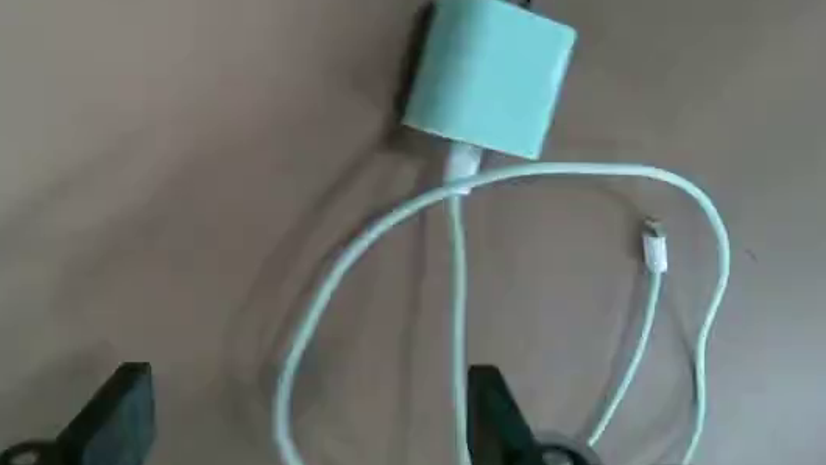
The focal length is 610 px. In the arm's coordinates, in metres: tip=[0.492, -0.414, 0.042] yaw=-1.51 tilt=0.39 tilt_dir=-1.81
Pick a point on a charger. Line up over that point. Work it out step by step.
Charger: at (490, 75)
Going straight down, the gripper lands at: (271, 306)
Error right in the image ≈ 0.062 m
Error up in the image ≈ 0.074 m
Image right, in the arm's axes = (cos(yaw), sin(yaw)) = (cos(-1.51), sin(-1.51)) = (0.061, -0.998)
Image up, in the arm's axes = (-sin(yaw), cos(yaw)) = (0.998, 0.061)
Move = error right · image right + error up · image up = 0.062 · (0.061, -0.998) + 0.074 · (0.998, 0.061) = (0.078, -0.057) m
New position = tip + move = (0.492, -0.414) + (0.078, -0.057) = (0.570, -0.471) m
Length of the move = √(0.078² + (-0.057)²) = 0.097 m
Lined up before moving (within 0.02 m)? 0.097 ≥ 0.02, so no
